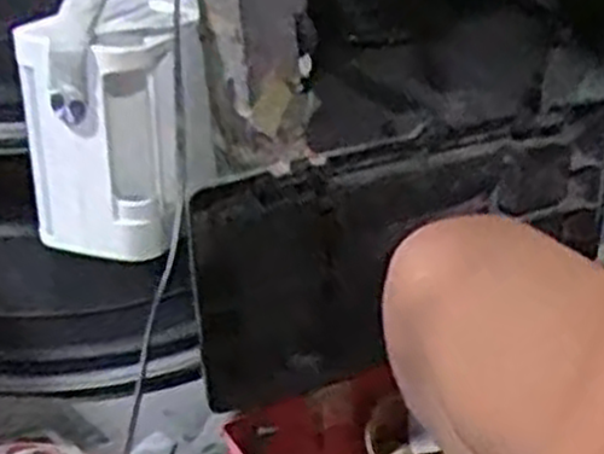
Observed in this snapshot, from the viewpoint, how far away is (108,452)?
0.988m

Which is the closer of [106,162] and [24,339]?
[106,162]

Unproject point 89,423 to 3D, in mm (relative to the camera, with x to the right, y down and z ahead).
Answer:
(-220, 207, 1043)

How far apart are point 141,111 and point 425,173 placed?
243 millimetres

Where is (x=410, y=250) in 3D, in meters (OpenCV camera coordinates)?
(0.058, 0.013, 0.521)

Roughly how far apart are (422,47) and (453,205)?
0.854 metres

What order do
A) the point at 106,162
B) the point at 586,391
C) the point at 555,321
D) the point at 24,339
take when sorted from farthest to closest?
1. the point at 24,339
2. the point at 106,162
3. the point at 555,321
4. the point at 586,391

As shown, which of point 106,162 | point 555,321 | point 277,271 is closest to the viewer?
point 555,321

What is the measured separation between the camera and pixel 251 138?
0.746 meters

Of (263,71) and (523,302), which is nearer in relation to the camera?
(523,302)

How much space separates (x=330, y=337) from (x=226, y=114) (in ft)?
0.697

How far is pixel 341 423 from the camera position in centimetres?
81.9

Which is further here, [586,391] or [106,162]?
[106,162]

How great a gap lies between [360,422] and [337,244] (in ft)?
0.508

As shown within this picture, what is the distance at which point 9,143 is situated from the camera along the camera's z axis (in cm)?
92.9

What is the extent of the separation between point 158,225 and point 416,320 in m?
0.283

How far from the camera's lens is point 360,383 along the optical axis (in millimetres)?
821

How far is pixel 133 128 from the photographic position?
0.701 m

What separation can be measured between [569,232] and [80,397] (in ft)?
1.800

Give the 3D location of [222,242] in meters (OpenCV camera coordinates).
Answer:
(-0.058, 0.013, 0.752)

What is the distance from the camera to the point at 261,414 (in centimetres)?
79.0

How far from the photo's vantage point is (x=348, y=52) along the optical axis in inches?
62.47

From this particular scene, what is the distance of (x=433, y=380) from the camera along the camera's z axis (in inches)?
19.27
